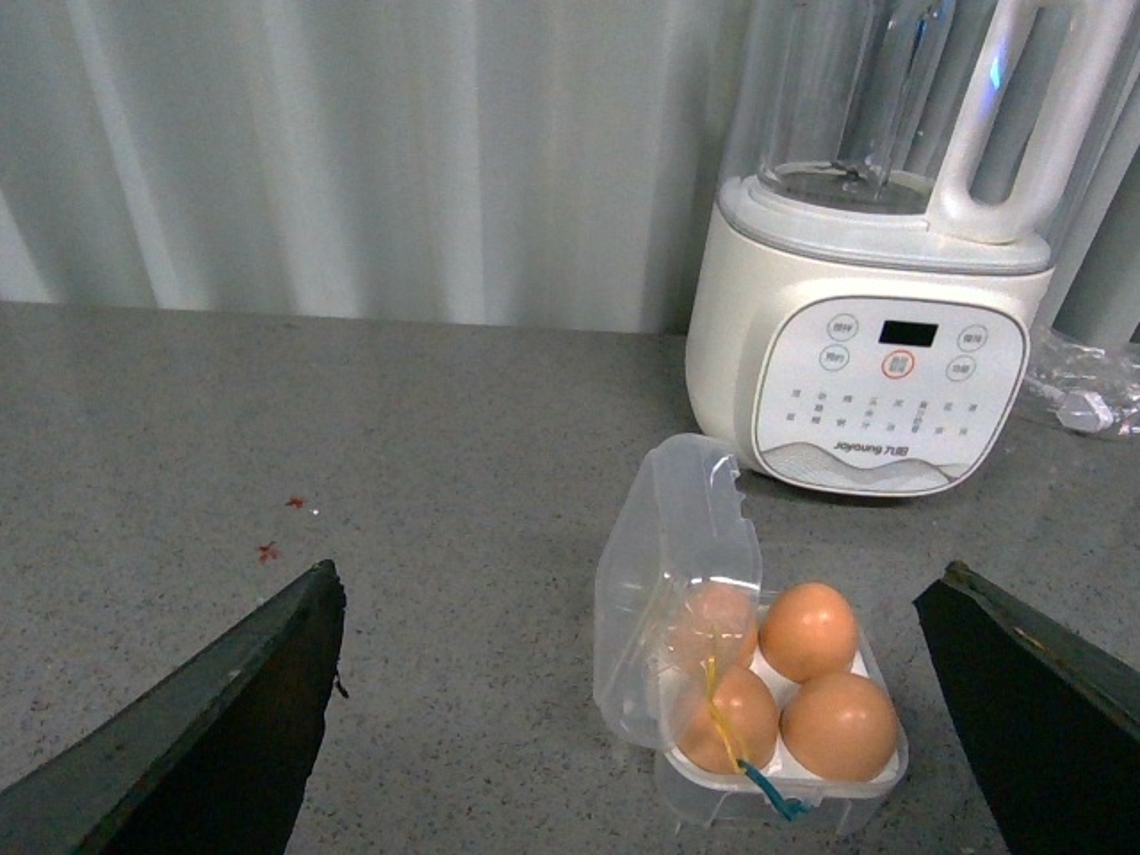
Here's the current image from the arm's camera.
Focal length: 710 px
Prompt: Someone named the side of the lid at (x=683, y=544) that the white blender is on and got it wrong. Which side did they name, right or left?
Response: left

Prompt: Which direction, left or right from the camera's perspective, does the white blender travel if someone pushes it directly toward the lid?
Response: left

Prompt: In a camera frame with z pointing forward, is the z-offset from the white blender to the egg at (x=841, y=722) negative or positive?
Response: negative

